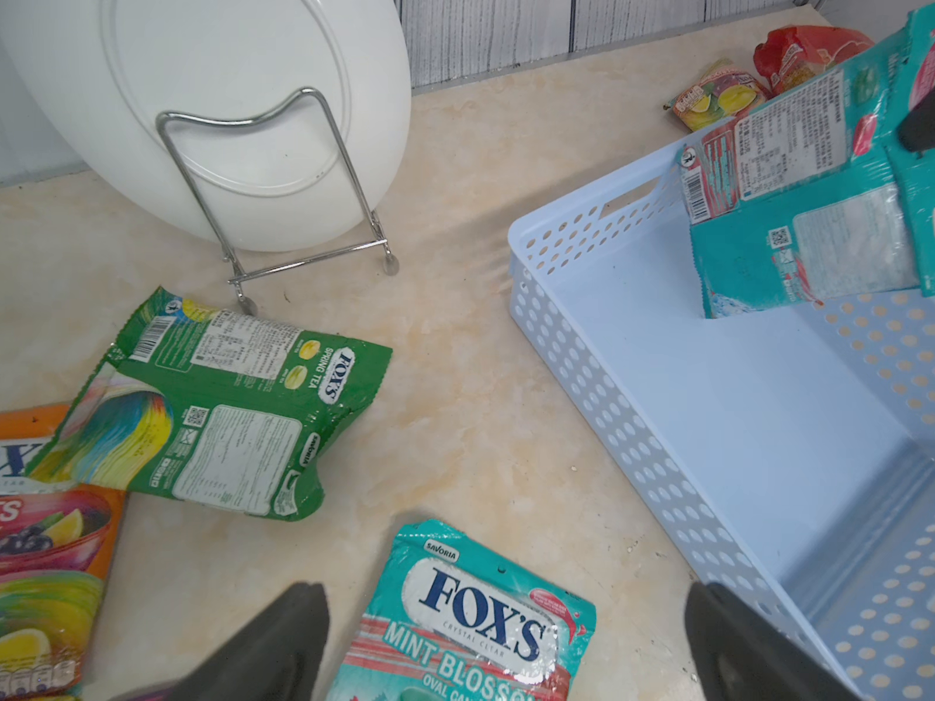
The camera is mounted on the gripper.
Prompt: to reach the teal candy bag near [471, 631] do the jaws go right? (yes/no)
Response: No

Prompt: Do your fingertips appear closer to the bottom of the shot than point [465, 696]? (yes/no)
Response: No.

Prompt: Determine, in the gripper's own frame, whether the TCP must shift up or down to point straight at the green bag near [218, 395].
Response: Shift down.

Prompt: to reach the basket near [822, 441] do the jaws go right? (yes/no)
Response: Yes

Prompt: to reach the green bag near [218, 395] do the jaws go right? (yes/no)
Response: No

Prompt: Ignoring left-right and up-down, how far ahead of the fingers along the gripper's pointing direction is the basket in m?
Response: I'd say 0.193 m.

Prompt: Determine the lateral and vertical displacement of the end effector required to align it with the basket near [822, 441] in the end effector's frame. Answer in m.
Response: You'd move 0.261 m to the right and 0.100 m down.

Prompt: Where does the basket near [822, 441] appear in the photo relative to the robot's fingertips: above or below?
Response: In the photo, the basket near [822, 441] is above the robot's fingertips.

